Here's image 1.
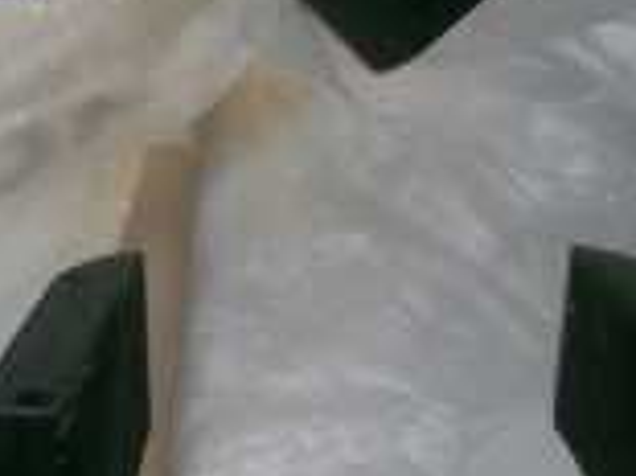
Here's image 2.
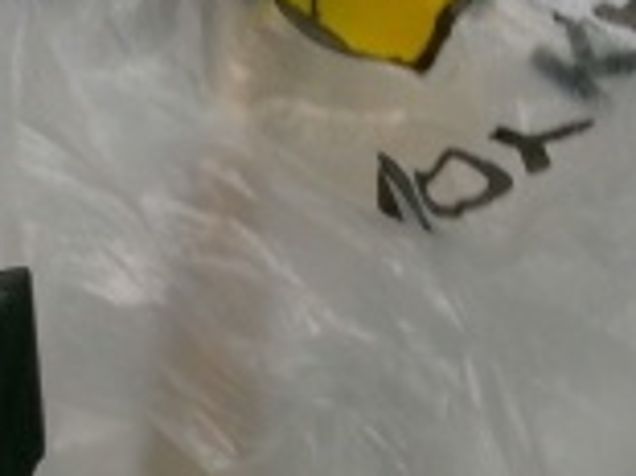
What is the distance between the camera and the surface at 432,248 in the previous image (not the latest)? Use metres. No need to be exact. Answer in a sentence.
Along the camera's viewing axis, the surface at 432,248 in the previous image (not the latest) is 0.25m out.

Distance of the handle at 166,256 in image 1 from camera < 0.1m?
No.

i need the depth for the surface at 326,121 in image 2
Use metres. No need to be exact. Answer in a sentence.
The distance between the camera and the surface at 326,121 in image 2 comes out to 0.26m.

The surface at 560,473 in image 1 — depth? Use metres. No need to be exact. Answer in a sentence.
The camera is separated from the surface at 560,473 in image 1 by 0.20m.

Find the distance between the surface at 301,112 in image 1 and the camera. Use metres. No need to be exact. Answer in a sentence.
From the lens, the surface at 301,112 in image 1 is about 0.28m away.

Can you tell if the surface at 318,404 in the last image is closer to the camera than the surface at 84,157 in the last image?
Yes.

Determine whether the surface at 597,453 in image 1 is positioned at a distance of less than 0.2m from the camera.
Yes.

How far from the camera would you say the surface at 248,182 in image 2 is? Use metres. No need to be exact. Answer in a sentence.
The depth of the surface at 248,182 in image 2 is 0.25m.

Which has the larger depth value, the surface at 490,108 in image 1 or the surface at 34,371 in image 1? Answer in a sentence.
Between the surface at 490,108 in image 1 and the surface at 34,371 in image 1, the one lying at greater depth is the surface at 490,108 in image 1.

